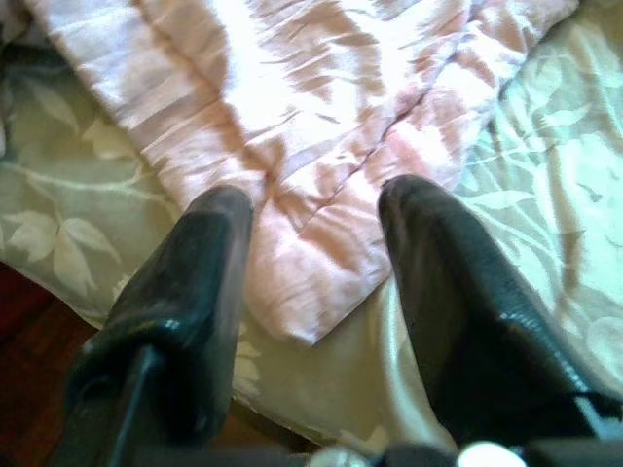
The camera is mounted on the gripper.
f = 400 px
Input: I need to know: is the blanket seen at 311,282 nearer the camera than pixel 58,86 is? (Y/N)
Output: Y.
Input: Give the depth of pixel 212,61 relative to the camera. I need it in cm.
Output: That's 20.5 centimeters.
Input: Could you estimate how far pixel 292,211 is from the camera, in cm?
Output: About 18.4 centimeters from the camera.
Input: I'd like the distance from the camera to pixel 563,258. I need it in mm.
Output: That's 194 millimeters.
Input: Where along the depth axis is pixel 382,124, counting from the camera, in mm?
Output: Its depth is about 201 millimeters.
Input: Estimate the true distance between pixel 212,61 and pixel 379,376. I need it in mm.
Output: Looks like 181 millimeters.
